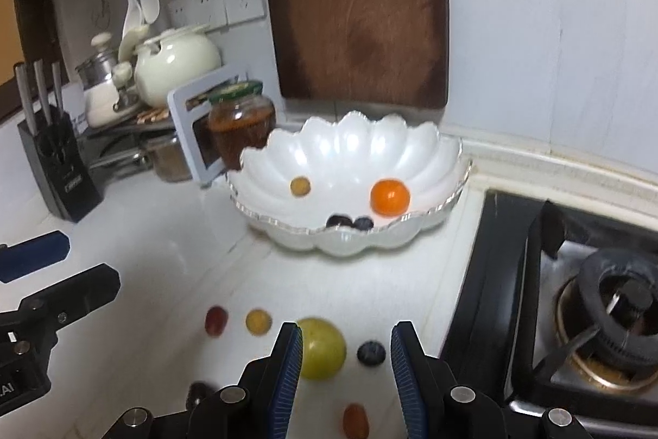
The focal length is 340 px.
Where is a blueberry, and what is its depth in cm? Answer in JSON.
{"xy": [372, 352], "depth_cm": 24.4}
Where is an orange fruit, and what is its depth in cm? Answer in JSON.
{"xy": [389, 196], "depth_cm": 36.3}
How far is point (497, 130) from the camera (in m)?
0.419
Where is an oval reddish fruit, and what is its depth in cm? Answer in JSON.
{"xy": [355, 422], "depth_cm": 20.4}
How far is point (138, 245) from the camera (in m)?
0.410
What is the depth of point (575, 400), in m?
0.158
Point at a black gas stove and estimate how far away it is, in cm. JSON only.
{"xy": [619, 308], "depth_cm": 20.0}
